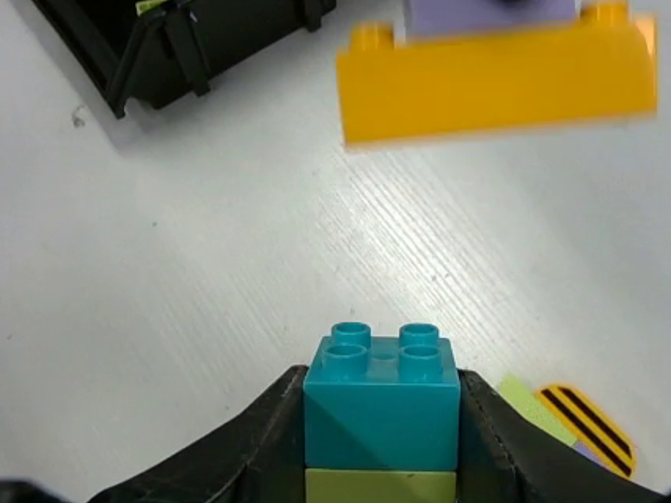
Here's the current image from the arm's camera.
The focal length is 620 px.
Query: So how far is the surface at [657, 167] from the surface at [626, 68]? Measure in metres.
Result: 0.307 m
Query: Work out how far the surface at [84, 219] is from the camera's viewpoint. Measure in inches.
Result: 15.2 in
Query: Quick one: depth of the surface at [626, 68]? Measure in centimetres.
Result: 11.9 cm
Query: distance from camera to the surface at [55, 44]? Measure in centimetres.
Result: 44.0 cm
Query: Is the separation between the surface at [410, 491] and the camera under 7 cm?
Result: no
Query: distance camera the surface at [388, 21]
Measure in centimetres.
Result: 43.9 cm
